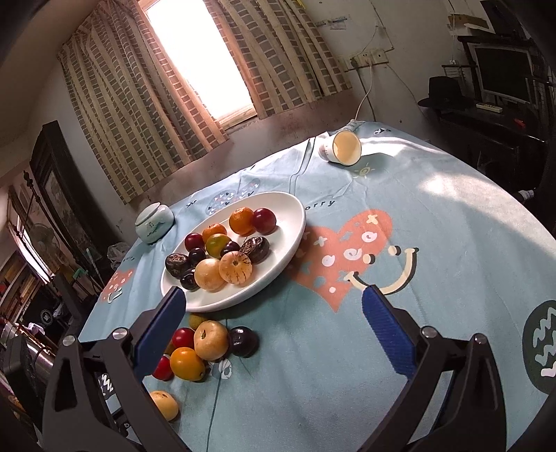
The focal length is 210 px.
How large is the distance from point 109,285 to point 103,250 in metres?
1.169

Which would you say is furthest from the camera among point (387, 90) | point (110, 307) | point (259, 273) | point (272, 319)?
point (387, 90)

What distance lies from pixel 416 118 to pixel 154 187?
168.4 cm

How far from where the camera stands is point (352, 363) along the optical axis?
0.455ft

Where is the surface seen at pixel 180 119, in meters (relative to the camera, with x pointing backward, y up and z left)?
(-0.922, 0.551, 0.485)

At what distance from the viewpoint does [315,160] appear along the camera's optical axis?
504mm

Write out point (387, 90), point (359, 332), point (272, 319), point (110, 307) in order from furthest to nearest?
point (387, 90) → point (110, 307) → point (272, 319) → point (359, 332)

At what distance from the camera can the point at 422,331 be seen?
62mm

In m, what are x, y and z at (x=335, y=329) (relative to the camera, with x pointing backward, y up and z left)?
(-0.172, -0.092, -0.054)

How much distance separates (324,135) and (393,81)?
0.754 meters

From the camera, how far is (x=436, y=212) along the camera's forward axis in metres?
0.200

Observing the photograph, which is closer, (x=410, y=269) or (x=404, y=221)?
(x=410, y=269)

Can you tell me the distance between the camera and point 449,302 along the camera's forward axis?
0.127 m

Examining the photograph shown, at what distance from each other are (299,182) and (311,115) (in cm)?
76.0

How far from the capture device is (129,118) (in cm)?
95.4

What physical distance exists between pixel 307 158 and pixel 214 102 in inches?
30.33

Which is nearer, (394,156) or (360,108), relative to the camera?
(394,156)

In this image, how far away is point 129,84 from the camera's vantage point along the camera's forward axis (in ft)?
2.515

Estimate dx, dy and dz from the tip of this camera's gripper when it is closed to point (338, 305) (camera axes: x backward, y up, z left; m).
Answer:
(-0.060, -0.039, -0.059)

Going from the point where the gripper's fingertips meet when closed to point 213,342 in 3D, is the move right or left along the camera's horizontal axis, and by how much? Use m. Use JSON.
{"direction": "left", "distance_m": 0.064}

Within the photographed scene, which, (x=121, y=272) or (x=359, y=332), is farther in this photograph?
(x=121, y=272)

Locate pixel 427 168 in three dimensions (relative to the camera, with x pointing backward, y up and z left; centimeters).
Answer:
(-26.0, 9.1, -23.5)

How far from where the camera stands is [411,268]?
0.575ft

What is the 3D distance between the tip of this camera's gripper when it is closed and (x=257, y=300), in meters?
0.126

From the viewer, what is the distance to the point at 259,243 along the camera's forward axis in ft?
0.930

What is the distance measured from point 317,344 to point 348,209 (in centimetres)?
19.3

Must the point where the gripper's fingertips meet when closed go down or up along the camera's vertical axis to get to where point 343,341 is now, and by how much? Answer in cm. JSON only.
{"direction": "down", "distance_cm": 6.2}
